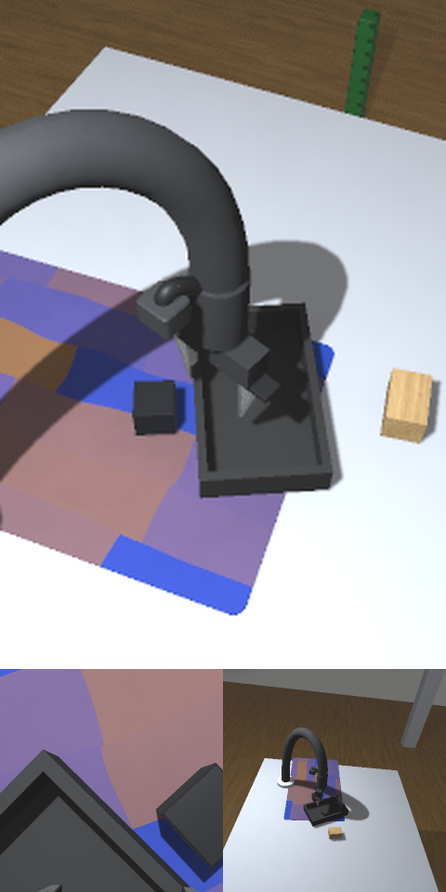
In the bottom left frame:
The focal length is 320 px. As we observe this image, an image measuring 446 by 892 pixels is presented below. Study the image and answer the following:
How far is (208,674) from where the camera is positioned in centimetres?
19.2

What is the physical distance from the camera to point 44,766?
6.44 inches

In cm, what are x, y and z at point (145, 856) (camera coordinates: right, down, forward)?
(1.7, 3.8, 15.9)

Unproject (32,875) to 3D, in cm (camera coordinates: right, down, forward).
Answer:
(-4.7, 5.7, 19.3)

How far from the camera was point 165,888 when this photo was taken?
6.19 inches

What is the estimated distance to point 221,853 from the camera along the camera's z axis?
0.15 meters

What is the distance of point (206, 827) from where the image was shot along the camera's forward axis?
0.15m

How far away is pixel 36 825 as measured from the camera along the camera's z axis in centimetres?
19.3

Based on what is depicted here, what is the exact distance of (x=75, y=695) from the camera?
19.7cm

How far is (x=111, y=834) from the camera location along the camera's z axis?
160 millimetres

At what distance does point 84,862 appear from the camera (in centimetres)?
19.1

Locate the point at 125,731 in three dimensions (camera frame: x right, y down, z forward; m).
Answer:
(0.009, -0.029, 0.195)
